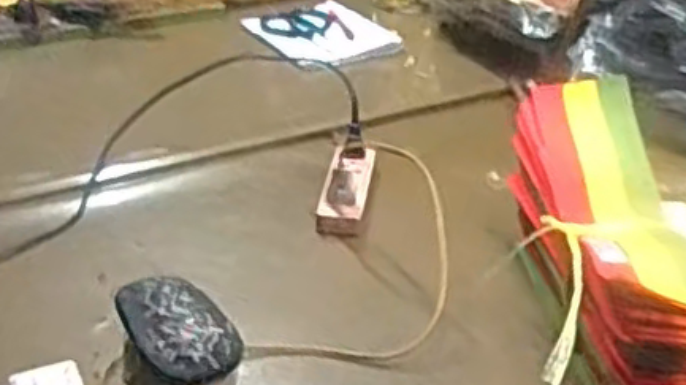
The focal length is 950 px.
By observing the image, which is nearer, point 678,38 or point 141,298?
point 141,298

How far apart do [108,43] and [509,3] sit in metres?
0.604

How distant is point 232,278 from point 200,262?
1.44 inches

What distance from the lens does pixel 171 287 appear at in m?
0.620

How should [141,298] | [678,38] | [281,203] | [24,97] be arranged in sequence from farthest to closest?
1. [24,97]
2. [678,38]
3. [281,203]
4. [141,298]

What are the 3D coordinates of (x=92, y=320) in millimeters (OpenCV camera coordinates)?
(-221, 113, 826)

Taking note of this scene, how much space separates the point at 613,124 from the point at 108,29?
852 mm

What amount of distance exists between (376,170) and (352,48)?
1.391 feet

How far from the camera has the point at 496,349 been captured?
76.7 centimetres

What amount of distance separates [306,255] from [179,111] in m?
0.301

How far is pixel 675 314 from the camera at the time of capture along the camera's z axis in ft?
1.943

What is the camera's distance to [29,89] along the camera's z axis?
1.366m

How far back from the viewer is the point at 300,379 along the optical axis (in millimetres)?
731

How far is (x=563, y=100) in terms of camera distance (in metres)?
0.834

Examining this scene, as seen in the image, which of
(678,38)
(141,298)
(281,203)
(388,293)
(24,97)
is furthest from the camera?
(24,97)

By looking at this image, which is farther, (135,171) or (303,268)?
(135,171)

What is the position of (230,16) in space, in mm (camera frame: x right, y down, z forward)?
(-180, -281, 1506)

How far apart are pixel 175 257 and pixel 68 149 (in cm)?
62.7

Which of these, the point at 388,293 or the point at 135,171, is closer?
the point at 388,293

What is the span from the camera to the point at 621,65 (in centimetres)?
113.1

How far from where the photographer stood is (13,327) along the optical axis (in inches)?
31.72

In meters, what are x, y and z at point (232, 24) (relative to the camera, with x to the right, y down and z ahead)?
(-0.177, -0.268, 1.506)

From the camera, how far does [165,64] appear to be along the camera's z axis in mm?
1470
